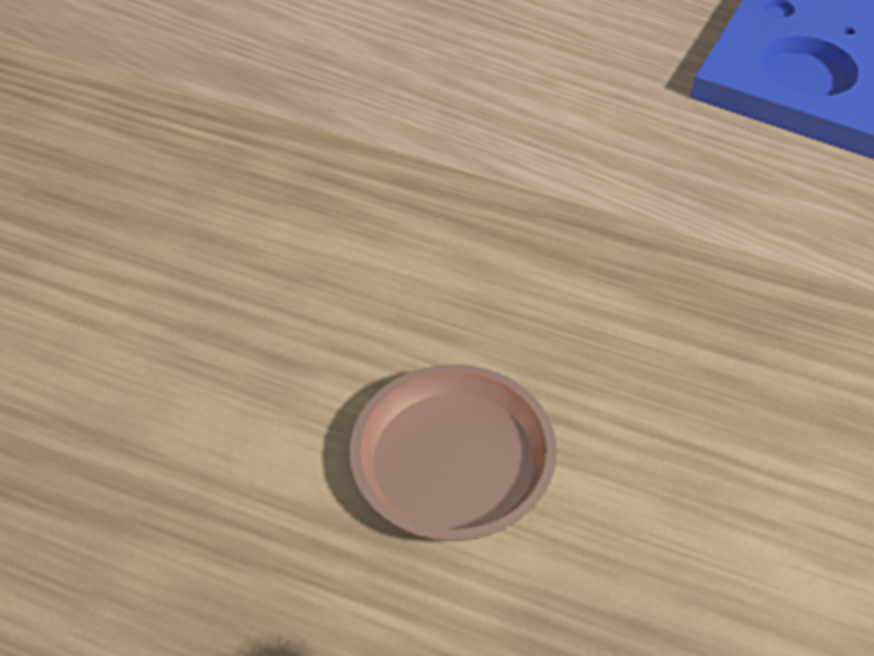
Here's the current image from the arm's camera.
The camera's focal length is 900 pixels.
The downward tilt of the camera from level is 50°.
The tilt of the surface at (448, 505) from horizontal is 0°.
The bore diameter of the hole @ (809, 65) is 4 cm.
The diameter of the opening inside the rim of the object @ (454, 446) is 5 cm.
